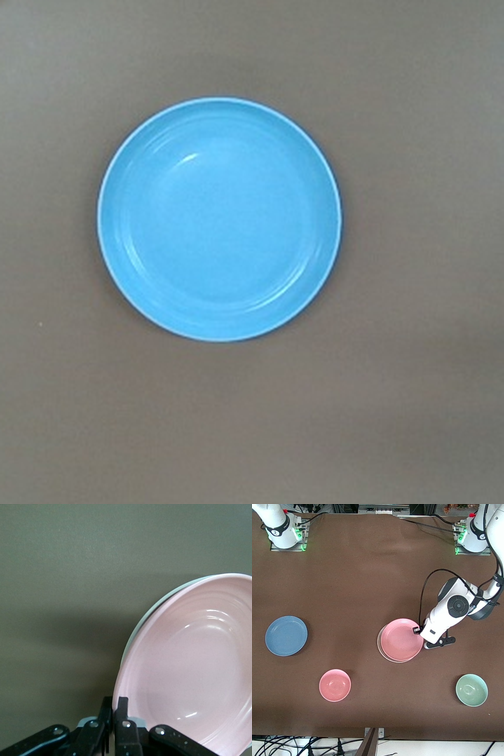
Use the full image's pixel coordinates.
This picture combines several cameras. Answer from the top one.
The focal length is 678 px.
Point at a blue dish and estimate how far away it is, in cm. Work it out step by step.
Position in the image: (220, 219)
Endpoints: (97, 219), (342, 219)
Size in pixels = 342 - 97 = 245 px
Real size: about 20.2 cm
Distance = focal length * real size / size in pixels = 678 * 20.2 / 245 = 55.9 cm
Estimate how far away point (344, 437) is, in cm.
61.3
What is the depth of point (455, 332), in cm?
59.0
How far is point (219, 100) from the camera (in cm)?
53.5
